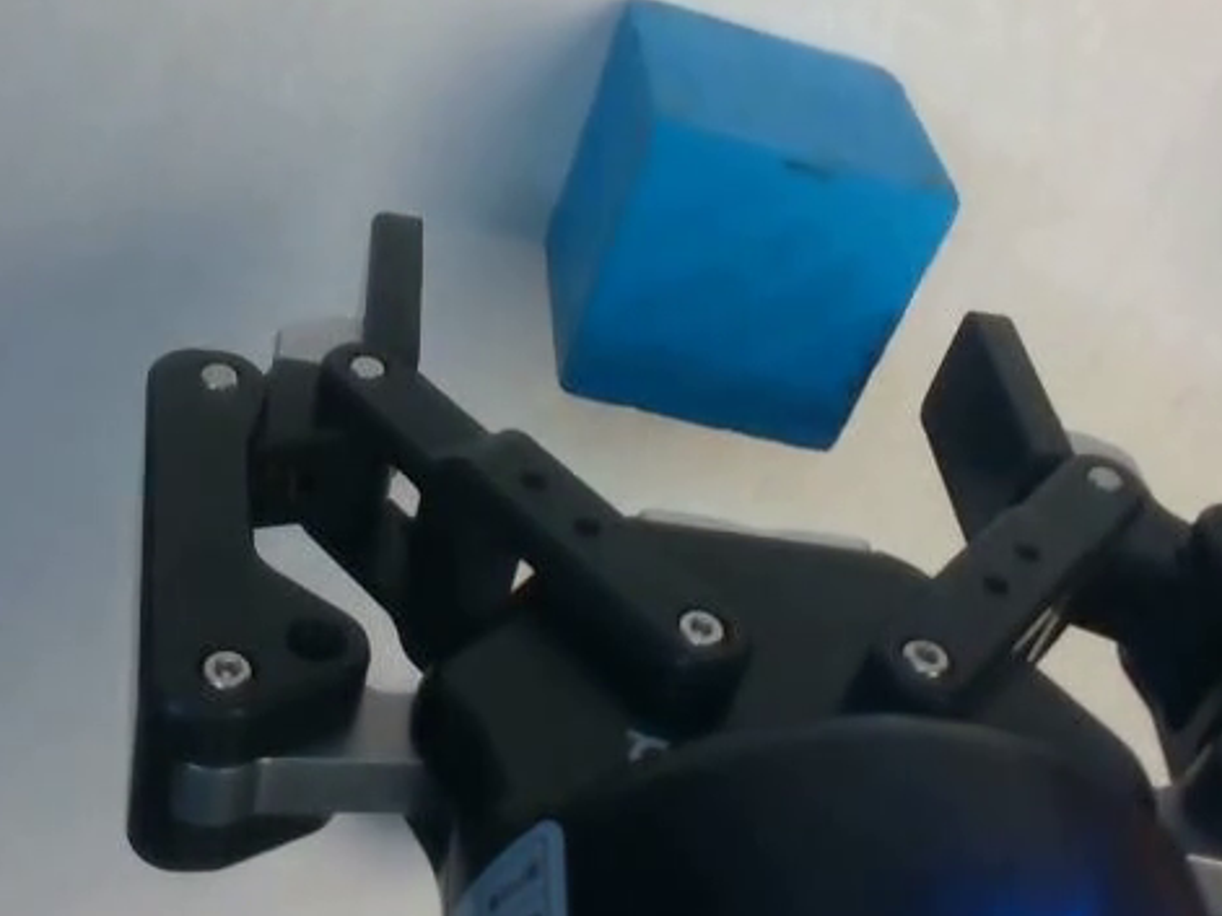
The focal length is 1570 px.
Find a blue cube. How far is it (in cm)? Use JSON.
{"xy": [758, 203], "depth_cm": 23.1}
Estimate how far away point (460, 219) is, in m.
0.291
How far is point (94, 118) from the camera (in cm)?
27.9
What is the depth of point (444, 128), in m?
0.281
